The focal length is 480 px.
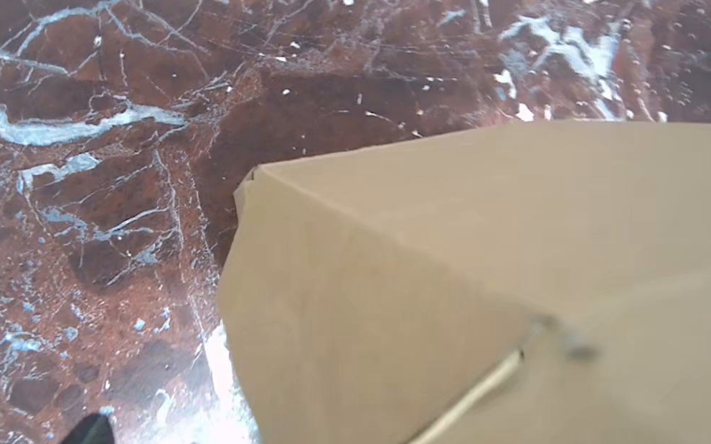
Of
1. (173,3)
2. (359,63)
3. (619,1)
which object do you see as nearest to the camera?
(173,3)

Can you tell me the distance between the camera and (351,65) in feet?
0.883

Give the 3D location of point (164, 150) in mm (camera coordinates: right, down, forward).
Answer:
(-96, -34, 229)

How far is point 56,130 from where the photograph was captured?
210mm

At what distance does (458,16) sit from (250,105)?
14.1cm

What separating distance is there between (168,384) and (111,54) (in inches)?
6.02

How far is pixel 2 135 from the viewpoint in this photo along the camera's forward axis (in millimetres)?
201

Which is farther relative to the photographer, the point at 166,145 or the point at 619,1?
the point at 619,1

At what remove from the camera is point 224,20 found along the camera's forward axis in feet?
0.796

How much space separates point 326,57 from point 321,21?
0.020 meters

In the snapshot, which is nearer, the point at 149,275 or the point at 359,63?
the point at 149,275

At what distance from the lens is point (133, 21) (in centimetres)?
22.5

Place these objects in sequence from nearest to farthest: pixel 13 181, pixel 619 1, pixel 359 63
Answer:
pixel 13 181
pixel 359 63
pixel 619 1

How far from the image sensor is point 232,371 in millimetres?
237

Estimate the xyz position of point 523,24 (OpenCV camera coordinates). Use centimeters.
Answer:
(10.4, -11.9, 31.4)

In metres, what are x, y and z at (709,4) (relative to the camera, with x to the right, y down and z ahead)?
(0.253, -0.149, 0.377)

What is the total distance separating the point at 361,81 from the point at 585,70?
0.513 feet

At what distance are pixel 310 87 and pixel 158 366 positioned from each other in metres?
0.153

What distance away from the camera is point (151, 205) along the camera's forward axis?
226 millimetres

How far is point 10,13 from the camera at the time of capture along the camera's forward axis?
0.203 m

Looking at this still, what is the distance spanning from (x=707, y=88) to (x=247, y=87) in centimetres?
32.5

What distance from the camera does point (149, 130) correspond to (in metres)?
0.227

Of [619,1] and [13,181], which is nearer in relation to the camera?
[13,181]
